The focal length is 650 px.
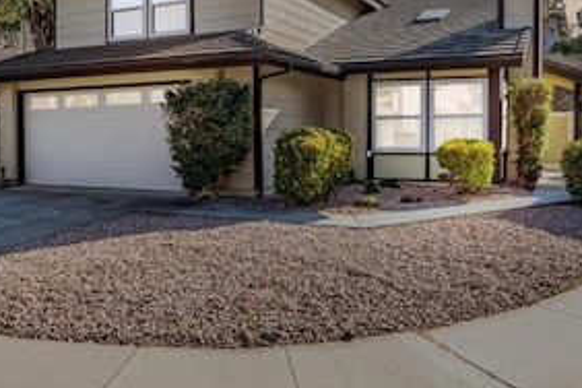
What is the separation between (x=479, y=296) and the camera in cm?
619

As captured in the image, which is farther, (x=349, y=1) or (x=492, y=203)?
(x=349, y=1)

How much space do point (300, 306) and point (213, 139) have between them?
20.5 feet

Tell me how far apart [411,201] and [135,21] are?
7.74 metres

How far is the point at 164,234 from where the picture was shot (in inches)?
342

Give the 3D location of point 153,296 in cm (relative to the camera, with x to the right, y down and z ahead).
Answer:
(-130, 95, 609)

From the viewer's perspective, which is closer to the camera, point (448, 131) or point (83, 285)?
point (83, 285)

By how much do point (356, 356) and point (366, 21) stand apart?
1340 cm

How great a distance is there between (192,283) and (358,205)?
5.09m

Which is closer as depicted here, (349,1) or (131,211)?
(131,211)

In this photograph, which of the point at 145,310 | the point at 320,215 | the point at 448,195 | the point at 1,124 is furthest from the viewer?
the point at 1,124

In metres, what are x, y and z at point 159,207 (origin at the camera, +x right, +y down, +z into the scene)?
(-2.30, 0.22, 11.21)

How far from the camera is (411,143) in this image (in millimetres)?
14014

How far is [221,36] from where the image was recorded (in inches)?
516

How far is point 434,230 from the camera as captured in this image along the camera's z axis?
8831mm

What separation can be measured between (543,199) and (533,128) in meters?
2.07

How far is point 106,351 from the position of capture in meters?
4.93

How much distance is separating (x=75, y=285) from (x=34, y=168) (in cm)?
942

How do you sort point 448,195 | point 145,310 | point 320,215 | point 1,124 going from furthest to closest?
point 1,124 > point 448,195 > point 320,215 > point 145,310

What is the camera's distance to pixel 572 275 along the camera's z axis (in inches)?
274

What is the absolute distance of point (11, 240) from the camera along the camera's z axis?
8.82 m

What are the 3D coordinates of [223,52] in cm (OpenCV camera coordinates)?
(-124, -260, 1165)

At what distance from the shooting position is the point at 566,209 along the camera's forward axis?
10137mm
